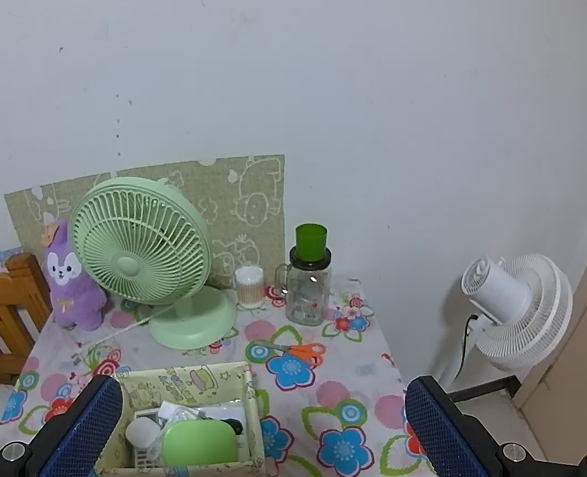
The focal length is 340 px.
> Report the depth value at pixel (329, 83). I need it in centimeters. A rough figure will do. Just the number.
57
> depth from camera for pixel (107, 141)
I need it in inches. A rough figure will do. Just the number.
21
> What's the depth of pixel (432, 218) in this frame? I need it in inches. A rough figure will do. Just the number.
29
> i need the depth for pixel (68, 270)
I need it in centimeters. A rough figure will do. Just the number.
56
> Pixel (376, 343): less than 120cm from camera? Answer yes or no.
yes
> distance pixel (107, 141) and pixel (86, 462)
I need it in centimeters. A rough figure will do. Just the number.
61
